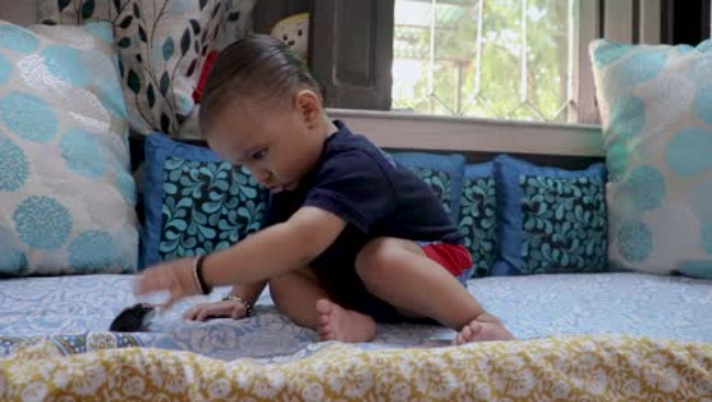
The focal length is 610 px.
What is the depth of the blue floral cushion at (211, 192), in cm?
143.6
